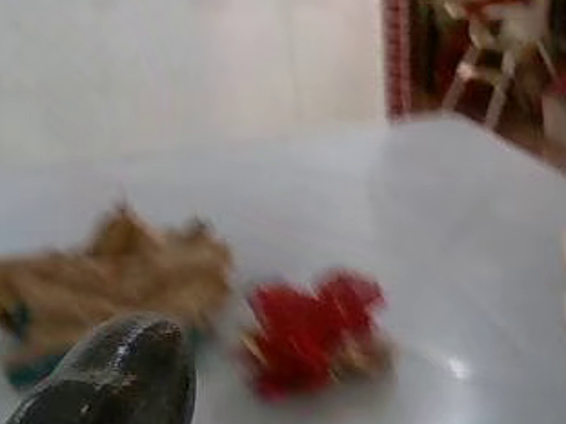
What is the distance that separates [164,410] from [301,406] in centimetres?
24.5

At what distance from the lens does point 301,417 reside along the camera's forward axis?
0.317 m

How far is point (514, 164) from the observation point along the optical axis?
70.9 centimetres

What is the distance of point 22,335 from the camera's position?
39.8 centimetres

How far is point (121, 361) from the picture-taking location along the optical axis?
0.086 metres

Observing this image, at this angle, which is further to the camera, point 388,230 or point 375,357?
point 388,230

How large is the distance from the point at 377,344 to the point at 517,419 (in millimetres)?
77

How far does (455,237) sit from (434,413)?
21.6 cm

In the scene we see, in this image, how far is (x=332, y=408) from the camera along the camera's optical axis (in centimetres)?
32.1

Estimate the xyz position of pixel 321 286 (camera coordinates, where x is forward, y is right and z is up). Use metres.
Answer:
(0.357, 0.019, -0.036)

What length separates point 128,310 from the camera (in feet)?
1.330

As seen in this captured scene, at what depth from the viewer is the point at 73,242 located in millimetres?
567

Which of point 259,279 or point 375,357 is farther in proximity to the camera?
point 259,279

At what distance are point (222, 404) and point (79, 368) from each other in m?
0.258

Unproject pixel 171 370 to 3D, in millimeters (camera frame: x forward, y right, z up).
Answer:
(93, -14, -20)

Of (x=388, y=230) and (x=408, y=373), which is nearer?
(x=408, y=373)

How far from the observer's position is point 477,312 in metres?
0.397

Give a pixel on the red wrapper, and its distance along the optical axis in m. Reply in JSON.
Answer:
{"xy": [312, 330], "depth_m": 0.328}
